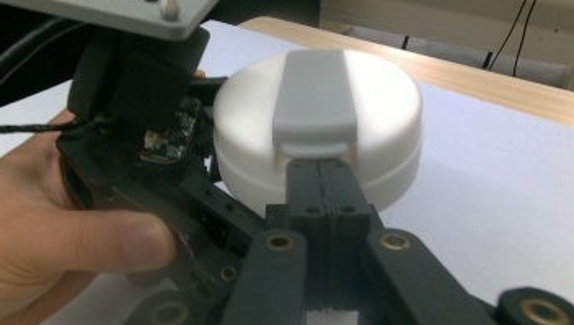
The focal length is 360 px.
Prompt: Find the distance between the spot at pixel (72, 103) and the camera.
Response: Roughly 11.7 cm

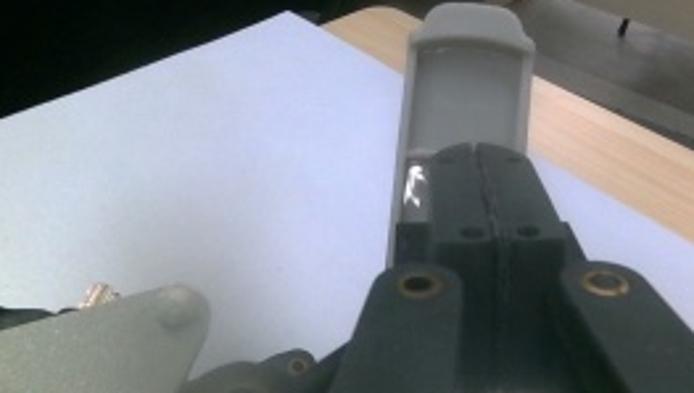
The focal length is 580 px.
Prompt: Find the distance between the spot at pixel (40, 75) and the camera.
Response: Roughly 70.9 cm

